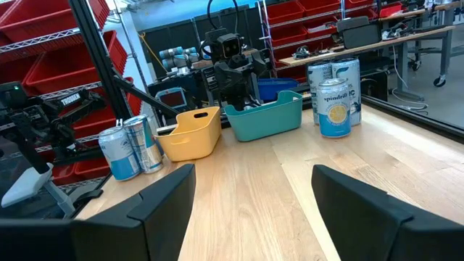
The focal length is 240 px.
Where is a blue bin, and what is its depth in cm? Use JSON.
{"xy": [258, 122], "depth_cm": 59.8}
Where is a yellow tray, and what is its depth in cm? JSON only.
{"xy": [189, 144], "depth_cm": 56.4}
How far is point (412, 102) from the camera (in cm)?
287.0
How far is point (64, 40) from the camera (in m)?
1.45
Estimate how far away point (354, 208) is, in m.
0.07
